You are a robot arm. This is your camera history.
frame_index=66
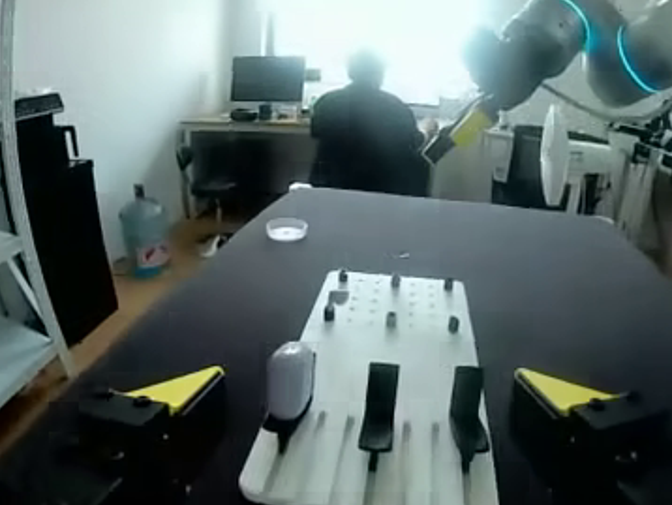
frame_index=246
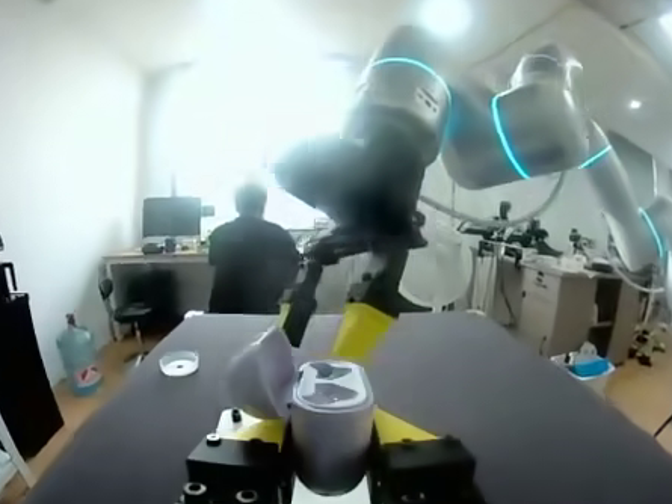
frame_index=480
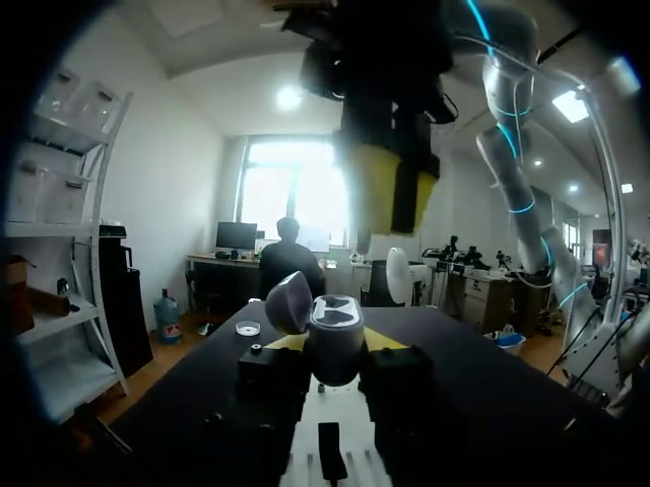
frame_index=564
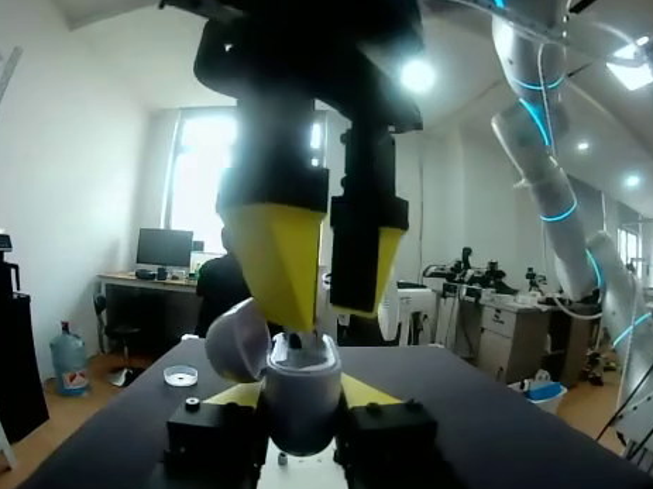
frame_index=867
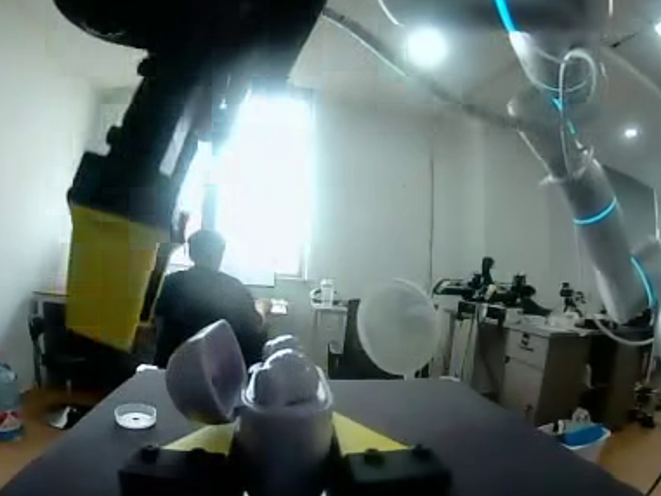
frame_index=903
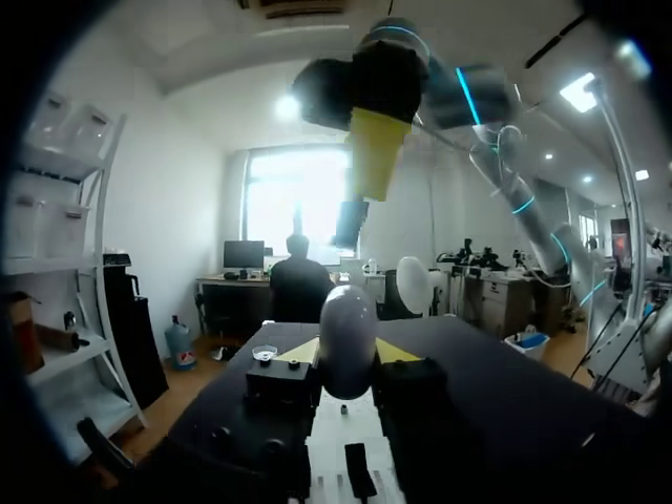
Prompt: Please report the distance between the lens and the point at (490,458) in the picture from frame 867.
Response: 0.38 m

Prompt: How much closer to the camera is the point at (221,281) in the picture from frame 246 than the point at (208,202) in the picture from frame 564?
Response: 1.21 m

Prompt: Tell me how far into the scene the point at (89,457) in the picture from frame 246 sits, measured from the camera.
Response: 0.19 m

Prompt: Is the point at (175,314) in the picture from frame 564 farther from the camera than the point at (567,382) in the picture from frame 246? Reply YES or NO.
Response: YES

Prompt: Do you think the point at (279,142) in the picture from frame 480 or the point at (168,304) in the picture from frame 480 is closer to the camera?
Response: The point at (168,304) in the picture from frame 480

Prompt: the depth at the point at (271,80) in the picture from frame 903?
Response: 1.48 m

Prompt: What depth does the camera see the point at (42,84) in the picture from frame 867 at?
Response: 1.75 m

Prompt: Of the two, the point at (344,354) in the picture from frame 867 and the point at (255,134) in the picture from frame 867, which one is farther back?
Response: The point at (255,134) in the picture from frame 867

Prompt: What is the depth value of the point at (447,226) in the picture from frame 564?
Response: 3.12 m

